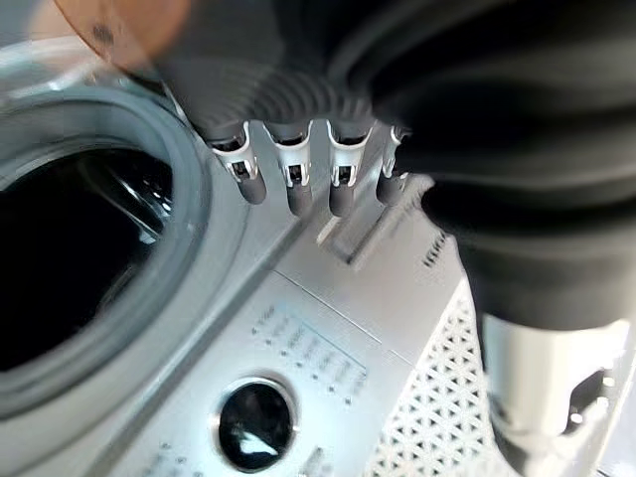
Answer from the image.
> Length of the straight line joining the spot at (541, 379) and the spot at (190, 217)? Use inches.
About 10.4 in, straight-line.
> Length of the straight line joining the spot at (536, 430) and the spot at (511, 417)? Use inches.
About 0.2 in, straight-line.
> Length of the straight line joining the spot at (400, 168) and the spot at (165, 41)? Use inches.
About 2.4 in, straight-line.
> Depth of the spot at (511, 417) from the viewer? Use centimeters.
Around 7.4 cm.
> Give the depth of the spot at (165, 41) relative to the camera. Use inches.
Roughly 2.7 in from the viewpoint.
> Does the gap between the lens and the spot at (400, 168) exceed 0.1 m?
No.
